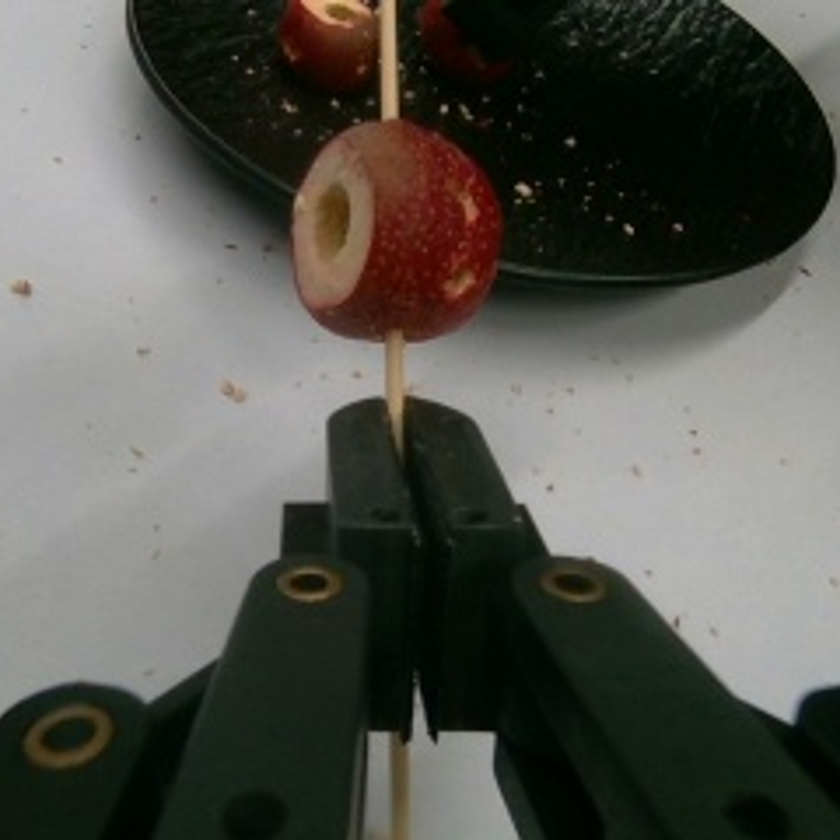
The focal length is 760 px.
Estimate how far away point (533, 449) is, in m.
0.165
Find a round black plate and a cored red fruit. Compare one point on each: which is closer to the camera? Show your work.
Round black plate: pixel (645, 138), depth ≈ 22.8 cm
Cored red fruit: pixel (393, 201), depth ≈ 8.0 cm
Comparison: 8.0 < 22.8
Closer to the camera: cored red fruit
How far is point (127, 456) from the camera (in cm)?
14.9
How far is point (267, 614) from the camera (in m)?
0.068
